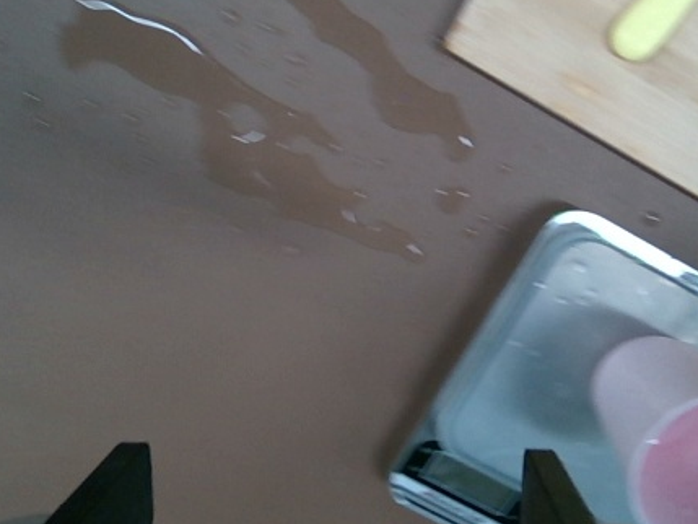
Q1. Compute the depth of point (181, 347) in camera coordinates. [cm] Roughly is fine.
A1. 39 cm

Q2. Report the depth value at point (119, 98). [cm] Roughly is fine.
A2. 35 cm

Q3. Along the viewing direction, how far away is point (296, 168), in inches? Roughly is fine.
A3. 14 in

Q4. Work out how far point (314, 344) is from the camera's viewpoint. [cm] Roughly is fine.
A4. 38 cm

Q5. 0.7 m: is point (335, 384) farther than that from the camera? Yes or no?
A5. no

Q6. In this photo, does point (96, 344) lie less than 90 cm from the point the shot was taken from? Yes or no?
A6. yes

